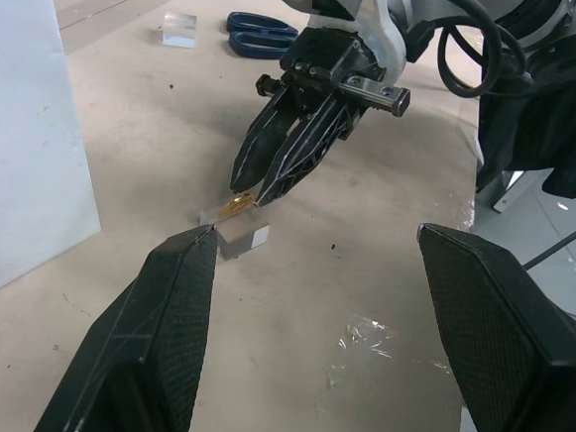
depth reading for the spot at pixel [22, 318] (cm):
18.0
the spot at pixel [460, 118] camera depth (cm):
39.0
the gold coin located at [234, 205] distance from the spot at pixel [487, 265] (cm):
16.8
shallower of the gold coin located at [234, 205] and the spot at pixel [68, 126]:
spot at pixel [68, 126]
